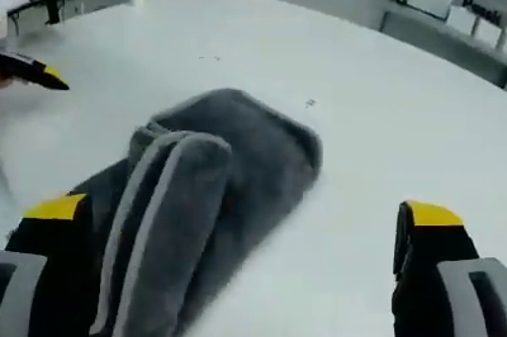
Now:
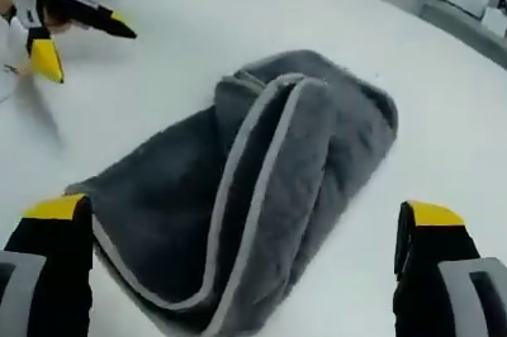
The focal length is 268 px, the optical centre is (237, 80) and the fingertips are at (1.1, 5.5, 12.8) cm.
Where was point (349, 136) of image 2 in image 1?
[254, 181]
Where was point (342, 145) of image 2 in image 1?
[245, 191]
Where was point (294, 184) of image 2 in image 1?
[176, 236]
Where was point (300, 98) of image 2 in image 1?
[182, 156]
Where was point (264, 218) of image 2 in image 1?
[144, 266]
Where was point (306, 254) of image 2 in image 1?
[200, 295]
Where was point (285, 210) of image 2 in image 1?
[166, 260]
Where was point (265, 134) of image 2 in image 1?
[148, 192]
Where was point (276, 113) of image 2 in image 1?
[158, 172]
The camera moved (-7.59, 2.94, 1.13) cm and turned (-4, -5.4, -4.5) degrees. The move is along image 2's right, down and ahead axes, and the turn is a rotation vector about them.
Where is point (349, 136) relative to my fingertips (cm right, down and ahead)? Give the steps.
Same point in image 1: (254, 181)
Lens distortion: too large to triangulate
Estimated depth ≈ 24.7 cm
Right of the camera ≈ 11.1 cm
Down from the camera ≈ 5.5 cm
Offset = (right, down, depth) − fingertips = (11.1, 5.5, 24.7) − (1.1, 5.5, 12.8) = (10.0, 0.0, 11.9) cm
Would closing now pinch that exact spot? no
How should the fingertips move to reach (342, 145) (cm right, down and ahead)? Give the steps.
Same point in image 1: (245, 191)
Lens distortion: too large to triangulate
Estimated depth ≈ 23.2 cm
Right of the camera ≈ 9.8 cm
Down from the camera ≈ 6.0 cm
Offset = (right, down, depth) − fingertips = (9.8, 6.0, 23.2) − (1.1, 5.5, 12.8) = (8.7, 0.5, 10.4) cm
Would closing now pinch that exact spot? no
